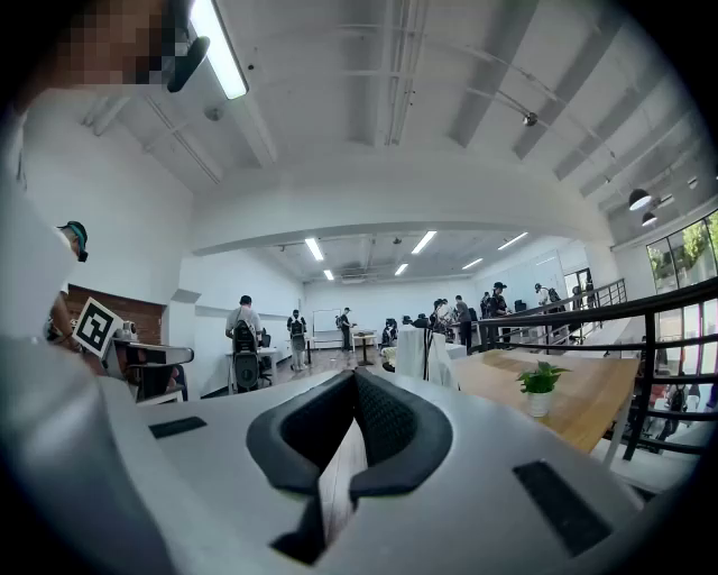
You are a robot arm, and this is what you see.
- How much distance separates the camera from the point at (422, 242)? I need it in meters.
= 3.784
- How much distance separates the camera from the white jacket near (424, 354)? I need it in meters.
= 0.715
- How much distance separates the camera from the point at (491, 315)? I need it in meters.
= 2.920
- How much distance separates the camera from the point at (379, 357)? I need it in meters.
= 4.753
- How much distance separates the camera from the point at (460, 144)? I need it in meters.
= 2.007
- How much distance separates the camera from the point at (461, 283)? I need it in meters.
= 5.991
